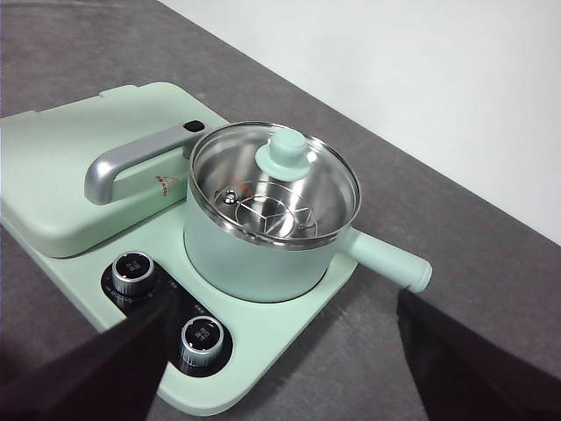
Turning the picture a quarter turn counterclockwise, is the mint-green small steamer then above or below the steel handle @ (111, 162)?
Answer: above
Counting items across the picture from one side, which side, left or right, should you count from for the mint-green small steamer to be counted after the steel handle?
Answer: left
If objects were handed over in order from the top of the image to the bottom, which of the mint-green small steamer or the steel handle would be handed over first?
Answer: the steel handle
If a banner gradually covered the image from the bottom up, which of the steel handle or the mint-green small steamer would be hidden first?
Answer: the mint-green small steamer
